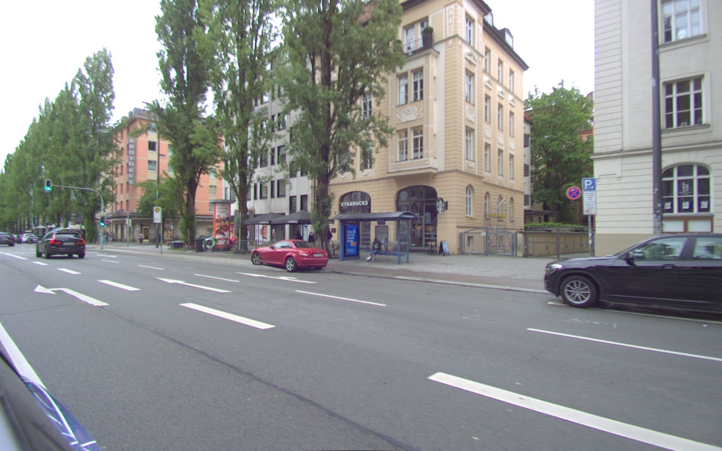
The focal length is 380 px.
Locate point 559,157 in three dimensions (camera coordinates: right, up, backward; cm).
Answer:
(2765, 877, -5075)

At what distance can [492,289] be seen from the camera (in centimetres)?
1125

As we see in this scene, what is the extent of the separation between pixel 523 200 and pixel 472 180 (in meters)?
13.8

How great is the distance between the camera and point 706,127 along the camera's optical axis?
16.8 m

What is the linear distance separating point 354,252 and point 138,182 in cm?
4822

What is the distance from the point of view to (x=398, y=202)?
28.0m

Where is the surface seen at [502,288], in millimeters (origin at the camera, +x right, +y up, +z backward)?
(4488, -1893, -11466)

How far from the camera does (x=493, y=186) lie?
31.6 meters

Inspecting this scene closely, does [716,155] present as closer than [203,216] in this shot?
Yes

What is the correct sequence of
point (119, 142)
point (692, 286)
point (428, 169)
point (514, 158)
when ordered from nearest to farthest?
point (692, 286) < point (428, 169) < point (514, 158) < point (119, 142)

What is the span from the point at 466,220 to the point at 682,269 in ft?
61.1

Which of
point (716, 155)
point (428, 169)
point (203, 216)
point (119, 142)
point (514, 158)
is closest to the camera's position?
point (716, 155)

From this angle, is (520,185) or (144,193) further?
(144,193)

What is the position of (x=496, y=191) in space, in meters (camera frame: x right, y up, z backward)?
(12.02, 2.68, -32.08)

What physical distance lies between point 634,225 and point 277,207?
29047mm

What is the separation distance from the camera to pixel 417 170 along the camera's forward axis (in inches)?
1013

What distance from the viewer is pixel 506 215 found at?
30.4 metres

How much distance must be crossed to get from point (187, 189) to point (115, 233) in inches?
1606

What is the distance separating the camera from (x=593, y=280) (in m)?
8.18

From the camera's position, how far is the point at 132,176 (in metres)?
56.3

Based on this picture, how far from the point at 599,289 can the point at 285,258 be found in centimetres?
1136

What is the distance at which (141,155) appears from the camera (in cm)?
5673

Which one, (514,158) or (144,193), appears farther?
(144,193)
